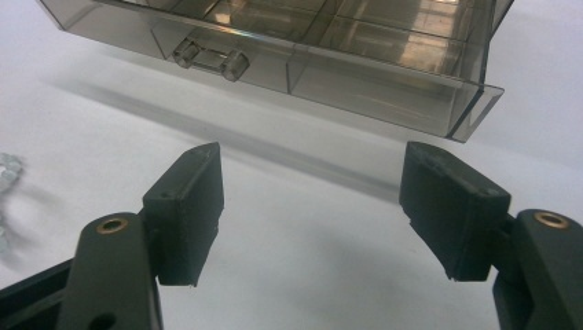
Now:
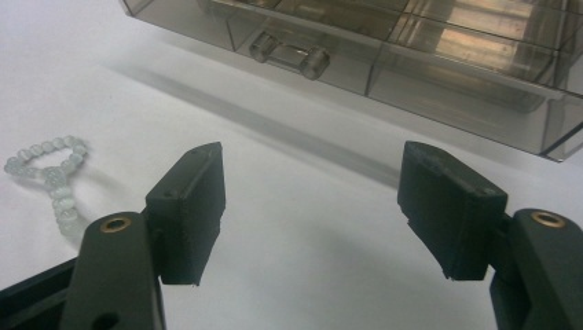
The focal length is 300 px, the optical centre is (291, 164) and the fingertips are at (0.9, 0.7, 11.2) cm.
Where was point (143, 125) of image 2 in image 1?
[83, 138]
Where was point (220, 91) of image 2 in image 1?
[162, 100]
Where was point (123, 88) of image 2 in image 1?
[62, 103]
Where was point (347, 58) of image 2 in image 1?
[267, 59]
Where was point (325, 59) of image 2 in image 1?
[243, 61]
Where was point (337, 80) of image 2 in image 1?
[260, 80]
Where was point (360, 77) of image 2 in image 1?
[282, 77]
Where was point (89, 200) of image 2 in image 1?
[23, 216]
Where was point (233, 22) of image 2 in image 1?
[158, 31]
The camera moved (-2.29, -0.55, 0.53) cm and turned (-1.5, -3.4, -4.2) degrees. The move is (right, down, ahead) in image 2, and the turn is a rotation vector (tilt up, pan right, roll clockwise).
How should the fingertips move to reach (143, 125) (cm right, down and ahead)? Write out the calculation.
Match in image 1: (83, 138)
Lens distortion: small
With the camera's turn undone = (83, 138) rotated by (1.5, 3.4, 4.2) degrees = (110, 117)
Disparity in x = 110 - 143 = -33 px
Pixels from centre = 110 - 291 = -181 px
Depth = (focal length * move right - pixels from centre * move ahead) / disparity = (300 * (-2.29) - (-181) * 0.53) / (-33) = (-687 - (-95.93)) / (-33) = -591.07 / (-33) = 17.9 cm
Right of the camera = (x - centre x) * depth / focal length = (143 - 291) * 17.9 / 300 = -8.8 cm
Down from the camera = (y - centre y) * depth / focal length = (125 - 164) * 17.9 / 300 = -2.3 cm
Offset = (right, down, depth) - fingertips = (-8.8, -2.3, 17.9) - (0.9, 0.7, 11.2) = (-9.7, -3.0, 6.7) cm
Would the fingertips close on that exact spot? no
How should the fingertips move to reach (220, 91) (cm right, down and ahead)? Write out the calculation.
Match in image 1: (162, 100)
Lens distortion: small
With the camera's turn undone = (162, 100) rotated by (1.5, 3.4, 4.2) degrees = (187, 85)
Disparity in x = 187 - 220 = -33 px
Pixels from centre = 187 - 291 = -104 px
Depth = (focal length * move right - pixels from centre * move ahead) / disparity = (300 * (-2.29) - (-104) * 0.53) / (-33) = (-687 - (-55.12)) / (-33) = -631.88 / (-33) = 19.1 cm
Right of the camera = (x - centre x) * depth / focal length = (220 - 291) * 19.1 / 300 = -4.5 cm
Down from the camera = (y - centre y) * depth / focal length = (91 - 164) * 19.1 / 300 = -4.6 cm
Offset = (right, down, depth) - fingertips = (-4.5, -4.6, 19.1) - (0.9, 0.7, 11.2) = (-5.4, -5.3, 7.9) cm
Would the fingertips close on that exact spot? no
